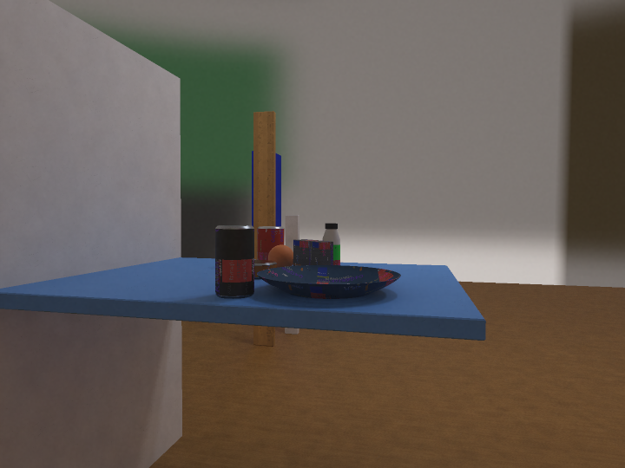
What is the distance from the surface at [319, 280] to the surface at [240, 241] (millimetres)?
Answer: 236 millimeters
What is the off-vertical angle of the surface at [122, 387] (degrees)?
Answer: 0°
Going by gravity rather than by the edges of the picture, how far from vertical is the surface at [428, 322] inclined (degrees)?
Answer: 0°
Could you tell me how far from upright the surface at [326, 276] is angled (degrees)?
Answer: 62°
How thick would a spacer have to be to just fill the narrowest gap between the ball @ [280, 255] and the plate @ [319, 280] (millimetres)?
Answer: 140 millimeters
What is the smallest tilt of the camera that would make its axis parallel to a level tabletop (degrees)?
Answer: 2°
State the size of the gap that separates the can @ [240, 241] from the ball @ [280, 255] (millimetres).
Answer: 276 millimeters
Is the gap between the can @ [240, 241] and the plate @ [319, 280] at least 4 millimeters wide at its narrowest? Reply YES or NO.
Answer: YES
